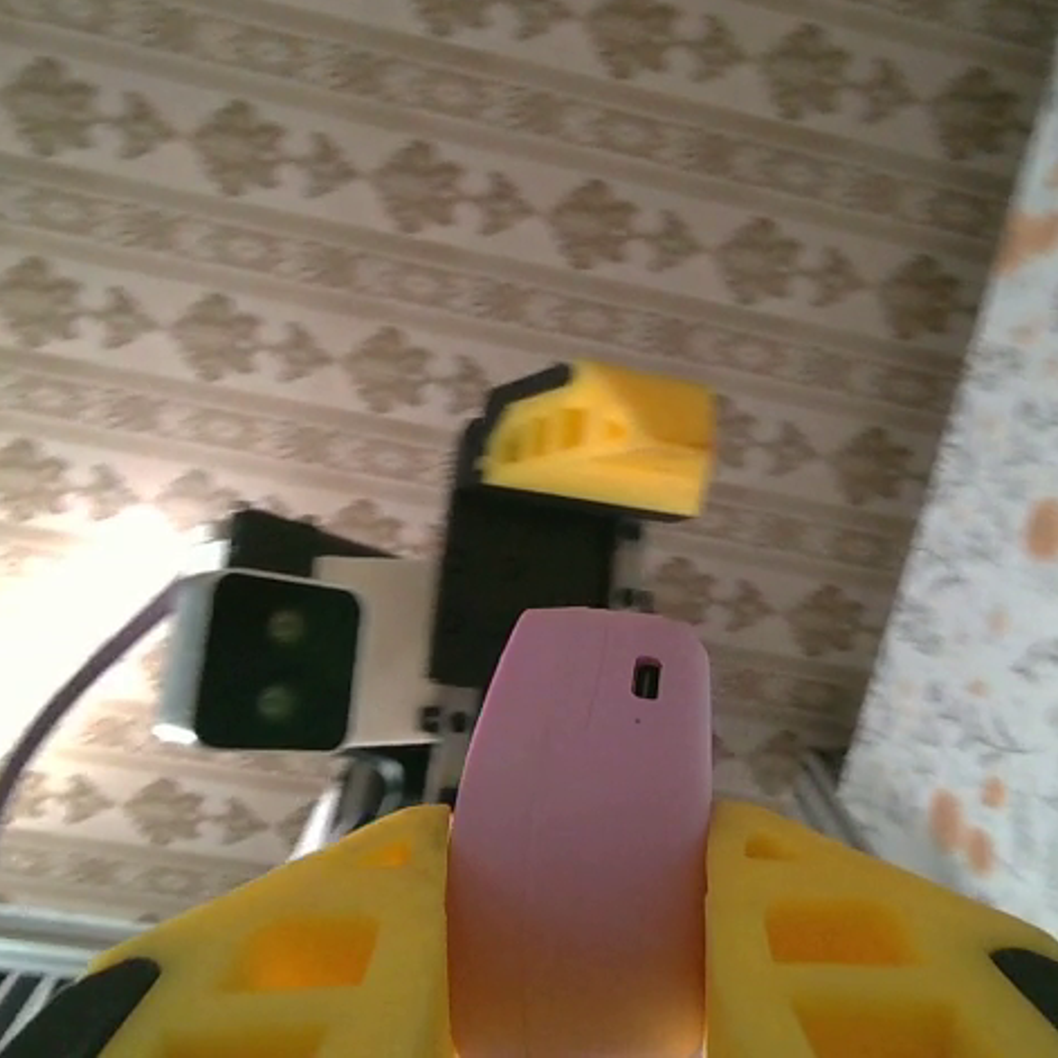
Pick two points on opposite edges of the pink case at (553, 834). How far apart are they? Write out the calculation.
Actual span: about 2.4 cm
Edges: (452, 830), (706, 841)
Apparent span = sqrt((706 - 452)^2 + (841 - 830)^2) = 254 px
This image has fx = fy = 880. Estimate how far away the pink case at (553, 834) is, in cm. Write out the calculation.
Depth = focal length * actual span / apparent span = 880 * 2.4 / 254 = 8.3 cm
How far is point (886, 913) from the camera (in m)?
0.068
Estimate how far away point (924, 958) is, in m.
0.062
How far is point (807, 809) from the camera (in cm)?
78.0
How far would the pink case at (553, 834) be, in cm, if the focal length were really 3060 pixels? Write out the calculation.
Depth = focal length * actual span / apparent span = 3060 * 2.4 / 254 = 28.9 cm
